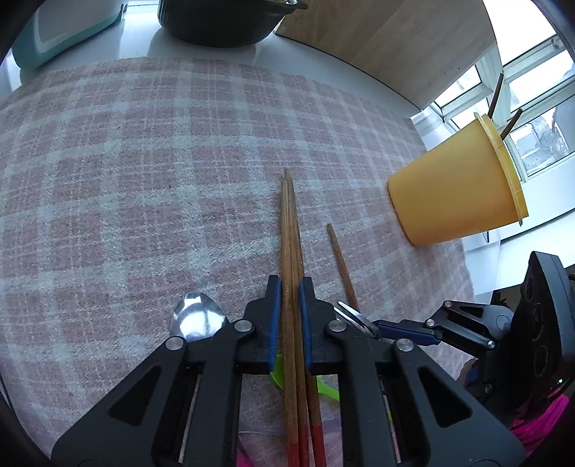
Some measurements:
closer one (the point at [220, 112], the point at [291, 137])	the point at [220, 112]
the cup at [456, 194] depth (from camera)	0.16 meters
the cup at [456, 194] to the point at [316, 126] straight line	0.15 meters
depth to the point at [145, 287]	0.09 meters
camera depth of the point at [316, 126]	0.20 meters
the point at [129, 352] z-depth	0.08 meters
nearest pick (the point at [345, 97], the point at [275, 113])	the point at [275, 113]
